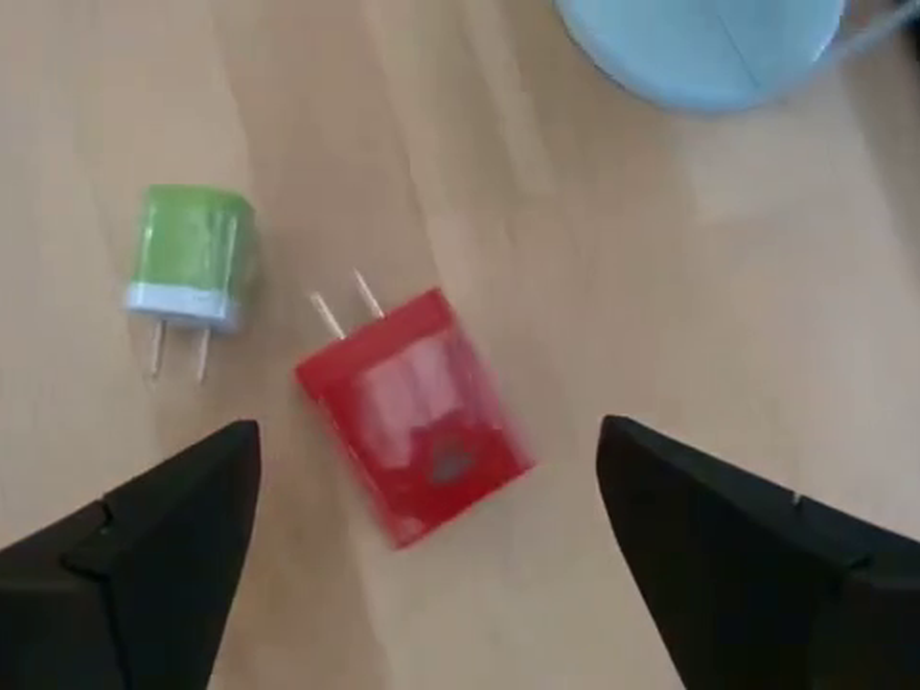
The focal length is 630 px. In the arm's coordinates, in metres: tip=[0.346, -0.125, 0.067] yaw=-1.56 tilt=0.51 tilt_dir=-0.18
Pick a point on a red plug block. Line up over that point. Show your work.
Red plug block: pixel (414, 414)
Where the gripper would land: (392, 440)
Gap right in the image ≈ 0.006 m
Gap up in the image ≈ 0.007 m
Image right, in the arm's axes = (cos(yaw), sin(yaw)) = (cos(-1.56), sin(-1.56)) = (0.011, -1.000)
Image up, in the arm's axes = (-sin(yaw), cos(yaw)) = (1.000, 0.011)
Move = gap right × image right + gap up × image up = 0.006 × (0.011, -1.000) + 0.007 × (1.000, 0.011) = (0.007, -0.006) m
New position = tip + move = (0.346, -0.125) + (0.007, -0.006) = (0.353, -0.131) m
Distance to move = √(0.007² + (-0.006)²) = 0.009 m
Lined up before moving (within 0.02 m)? 0.009 < 0.02, so yes
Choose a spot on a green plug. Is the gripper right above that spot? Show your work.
Green plug: pixel (190, 259)
Where the gripper would land: (392, 440)
Gap right in the image ≈ -0.054 m
Gap up in the image ≈ 0.045 m
Image right, in the arm's axes = (cos(yaw), sin(yaw)) = (cos(-1.56), sin(-1.56)) = (0.011, -1.000)
Image up, in the arm's axes = (-sin(yaw), cos(yaw)) = (1.000, 0.011)
Move = gap right × image right + gap up × image up = -0.054 × (0.011, -1.000) + 0.045 × (1.000, 0.011) = (0.044, 0.054) m
New position = tip + move = (0.346, -0.125) + (0.044, 0.054) = (0.390, -0.071) m
Distance to move = √(0.044² + 0.054²) = 0.070 m
Lined up (within 0.02 m)? 0.070 ≥ 0.02, so no
